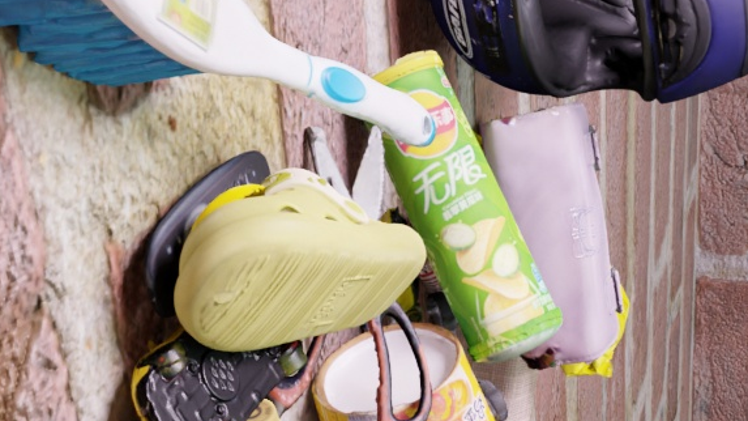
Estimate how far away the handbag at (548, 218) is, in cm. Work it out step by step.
Edge pixels: (533, 112), (587, 374)
True size across the line of sight ≈ 21.3 cm
Size in the image = √((587 - 533)² + (374 - 112)²) = 268 px
Focal length ≈ 1200 px
Depth = focal length · true size / size in the image = 1200 · 21.3 / 268 = 95.4 cm
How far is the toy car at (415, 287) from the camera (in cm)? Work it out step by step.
Edge pixels: (393, 207), (416, 319)
True size across the line of sight ≈ 8.9 cm
Size in the image = √((416 - 393)² + (319 - 207)²) = 114 px
Depth = focal length · true size / size in the image = 1200 · 8.9 / 114 = 93.7 cm
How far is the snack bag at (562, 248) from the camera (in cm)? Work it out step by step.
Edge pixels: (533, 112), (587, 374)
True size across the line of sight ≈ 24.6 cm
Size in the image = √((587 - 533)² + (374 - 112)²) = 268 px
Depth = focal length · true size / size in the image = 1200 · 24.6 / 268 = 110.1 cm
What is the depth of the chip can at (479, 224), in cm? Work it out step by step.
Edge pixels: (388, 67), (524, 353)
True size across the line of sight ≈ 22.5 cm
Size in the image = √((524 - 388)² + (353 - 67)²) = 317 px
Depth = focal length · true size / size in the image = 1200 · 22.5 / 317 = 85.2 cm
